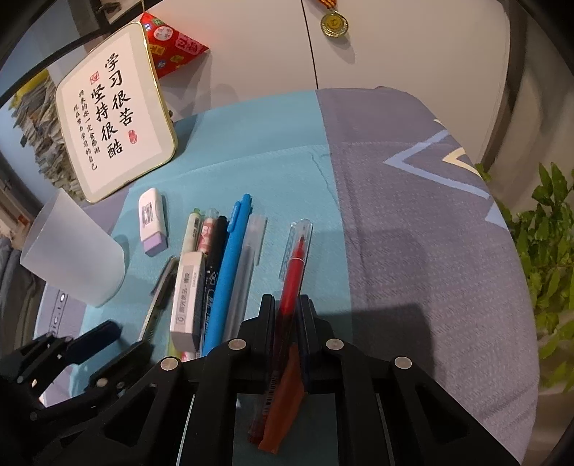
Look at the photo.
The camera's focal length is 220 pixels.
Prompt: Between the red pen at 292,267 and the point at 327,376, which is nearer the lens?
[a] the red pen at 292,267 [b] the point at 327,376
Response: [b]

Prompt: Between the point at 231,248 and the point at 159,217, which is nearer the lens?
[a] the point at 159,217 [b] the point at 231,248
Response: [b]

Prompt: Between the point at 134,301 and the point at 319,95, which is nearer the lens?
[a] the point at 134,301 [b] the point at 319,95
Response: [a]

